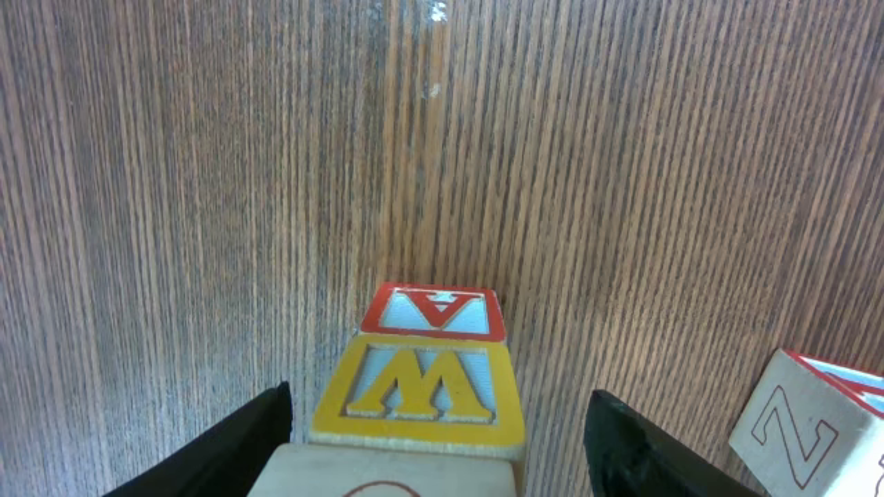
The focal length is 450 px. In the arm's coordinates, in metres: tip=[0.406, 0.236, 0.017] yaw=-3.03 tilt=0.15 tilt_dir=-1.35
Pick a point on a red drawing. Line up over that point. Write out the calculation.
Red drawing: at (778, 409)
Going straight down, the gripper lands at: (439, 346)
Gap right in the picture ≈ 0.084 m
Gap up in the picture ≈ -0.008 m
Picture right, in the arm's axes = (cos(yaw), sin(yaw)) = (cos(-3.03), sin(-3.03)) = (-0.994, -0.111)
Picture up, in the arm's axes = (-sin(yaw), cos(yaw)) = (0.111, -0.994)
Move = gap right × picture right + gap up × picture up = 0.084 × (-0.994, -0.111) + (-0.008) × (0.111, -0.994) = (-0.084, -0.001) m
Goal = tip + move = (0.406, 0.236) + (-0.084, -0.001) = (0.322, 0.235) m
Length of the move = √((-0.084)² + (-0.001)²) = 0.084 m
Lined up before moving (within 0.02 m)? 0.084 ≥ 0.02, so no
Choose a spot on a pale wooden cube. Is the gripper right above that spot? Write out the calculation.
Pale wooden cube: at (308, 470)
Going straight down, the gripper lands at: (439, 346)
Gap right in the picture ≈ -0.015 m
Gap up in the picture ≈ 0.019 m, ignoring height (the point only appears below the landing spot because of the viewpoint)
Picture right, in the arm's axes = (cos(yaw), sin(yaw)) = (cos(-3.03), sin(-3.03)) = (-0.994, -0.111)
Picture up, in the arm's axes = (-sin(yaw), cos(yaw)) = (0.111, -0.994)
Move = gap right × picture right + gap up × picture up = -0.015 × (-0.994, -0.111) + 0.019 × (0.111, -0.994) = (0.017, -0.017) m
Goal = tip + move = (0.406, 0.236) + (0.017, -0.017) = (0.423, 0.219) m
Length of the move = √(0.017² + (-0.017)²) = 0.024 m
Lined up (within 0.02 m)? 0.024 ≥ 0.02, so no
